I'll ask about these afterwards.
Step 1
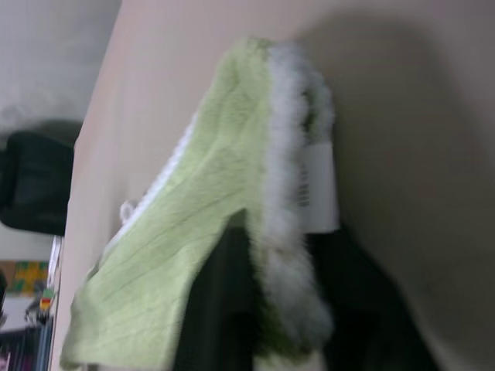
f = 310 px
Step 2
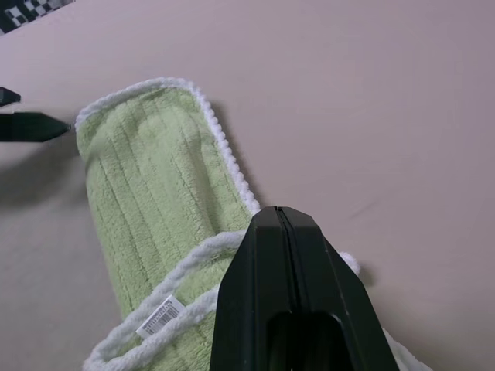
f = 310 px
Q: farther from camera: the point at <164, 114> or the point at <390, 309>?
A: point at <164, 114>
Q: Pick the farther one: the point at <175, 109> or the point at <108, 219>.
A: point at <175, 109>
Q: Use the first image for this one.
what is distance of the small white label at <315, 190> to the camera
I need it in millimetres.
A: 73
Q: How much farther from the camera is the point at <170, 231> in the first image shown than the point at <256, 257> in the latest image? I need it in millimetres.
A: 82
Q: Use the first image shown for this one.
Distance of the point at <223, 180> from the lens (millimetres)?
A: 114
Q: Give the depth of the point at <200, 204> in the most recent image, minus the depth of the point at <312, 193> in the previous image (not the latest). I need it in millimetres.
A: 115
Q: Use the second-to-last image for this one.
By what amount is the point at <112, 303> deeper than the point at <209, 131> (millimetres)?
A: 90
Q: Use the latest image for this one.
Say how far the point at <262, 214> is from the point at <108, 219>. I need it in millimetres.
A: 151
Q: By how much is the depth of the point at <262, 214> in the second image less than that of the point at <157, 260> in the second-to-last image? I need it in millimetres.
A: 75
